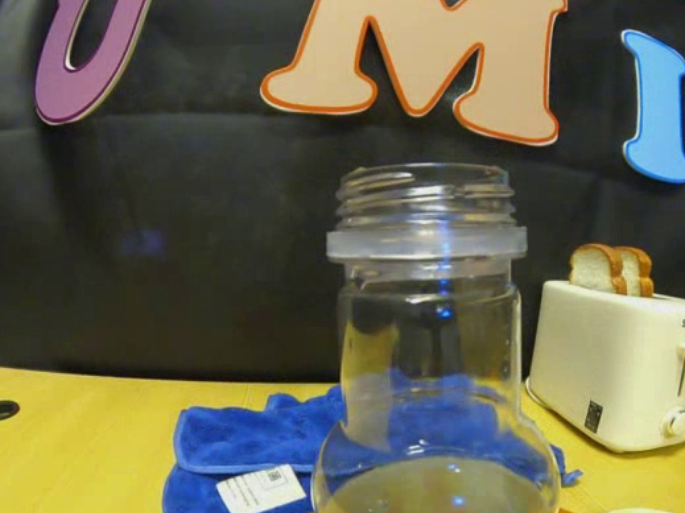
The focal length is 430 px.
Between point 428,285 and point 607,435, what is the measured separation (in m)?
0.325

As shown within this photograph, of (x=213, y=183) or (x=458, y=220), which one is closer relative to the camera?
(x=458, y=220)

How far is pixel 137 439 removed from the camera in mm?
301

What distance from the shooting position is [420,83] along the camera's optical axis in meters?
0.421

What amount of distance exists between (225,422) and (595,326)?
33.3 centimetres

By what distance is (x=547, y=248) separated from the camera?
471 mm

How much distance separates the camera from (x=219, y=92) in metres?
0.398

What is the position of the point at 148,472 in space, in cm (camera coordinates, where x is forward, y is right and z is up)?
(25.2, -15.6, -16.7)

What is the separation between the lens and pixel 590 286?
37.9cm

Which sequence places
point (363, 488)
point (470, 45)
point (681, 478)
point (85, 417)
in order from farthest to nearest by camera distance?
1. point (470, 45)
2. point (85, 417)
3. point (681, 478)
4. point (363, 488)

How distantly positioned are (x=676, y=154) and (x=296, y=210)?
0.569 metres

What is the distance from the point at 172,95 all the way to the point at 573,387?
0.526 metres

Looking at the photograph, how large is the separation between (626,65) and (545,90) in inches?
7.31

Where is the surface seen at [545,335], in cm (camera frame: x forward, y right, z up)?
(42.3, 22.5, -9.7)

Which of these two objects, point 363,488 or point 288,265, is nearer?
point 363,488

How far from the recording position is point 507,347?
7.9 cm

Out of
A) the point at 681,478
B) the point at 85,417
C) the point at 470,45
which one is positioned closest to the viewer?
the point at 681,478

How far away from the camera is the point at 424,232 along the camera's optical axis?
7.7 cm

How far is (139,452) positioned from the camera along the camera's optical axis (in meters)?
0.279

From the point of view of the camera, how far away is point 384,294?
78 millimetres

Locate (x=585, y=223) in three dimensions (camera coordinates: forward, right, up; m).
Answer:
(0.475, 0.304, 0.059)

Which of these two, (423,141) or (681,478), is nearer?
(681,478)

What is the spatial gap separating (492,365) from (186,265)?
15.33 inches
